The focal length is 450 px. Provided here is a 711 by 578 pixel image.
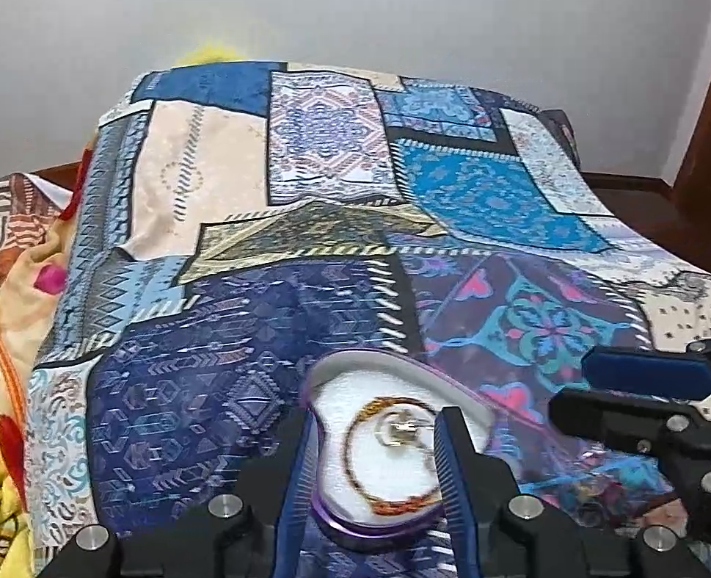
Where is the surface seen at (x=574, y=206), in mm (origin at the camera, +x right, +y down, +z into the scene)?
(330, -129, 619)

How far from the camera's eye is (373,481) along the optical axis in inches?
7.76

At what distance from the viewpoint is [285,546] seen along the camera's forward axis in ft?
0.24

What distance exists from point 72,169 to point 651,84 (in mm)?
2130

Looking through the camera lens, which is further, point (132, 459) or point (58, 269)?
point (58, 269)

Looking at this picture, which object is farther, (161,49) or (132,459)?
(161,49)

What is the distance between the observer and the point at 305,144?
60.4cm

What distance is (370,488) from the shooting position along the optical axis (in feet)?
0.64

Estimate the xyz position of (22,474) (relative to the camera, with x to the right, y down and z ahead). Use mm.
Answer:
(-268, 143, 264)

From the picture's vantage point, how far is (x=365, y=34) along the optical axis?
4.157 ft

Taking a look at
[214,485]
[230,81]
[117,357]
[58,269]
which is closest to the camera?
[214,485]

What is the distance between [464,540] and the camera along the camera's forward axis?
0.241 ft

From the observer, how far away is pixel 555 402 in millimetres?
142

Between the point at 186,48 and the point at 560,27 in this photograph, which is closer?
the point at 186,48

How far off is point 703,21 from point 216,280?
7.585 feet

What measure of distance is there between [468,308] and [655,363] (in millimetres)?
164

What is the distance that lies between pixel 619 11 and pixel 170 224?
179.4cm

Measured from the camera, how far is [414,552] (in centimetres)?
18.8

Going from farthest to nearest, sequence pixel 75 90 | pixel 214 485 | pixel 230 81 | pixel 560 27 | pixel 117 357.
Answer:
pixel 560 27 → pixel 75 90 → pixel 230 81 → pixel 117 357 → pixel 214 485

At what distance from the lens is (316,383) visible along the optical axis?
22.8cm

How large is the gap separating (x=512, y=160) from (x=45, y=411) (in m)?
0.69

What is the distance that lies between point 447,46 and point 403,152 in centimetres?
97.6

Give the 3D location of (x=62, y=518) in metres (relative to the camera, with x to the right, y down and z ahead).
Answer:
(-0.181, 0.136, 0.205)
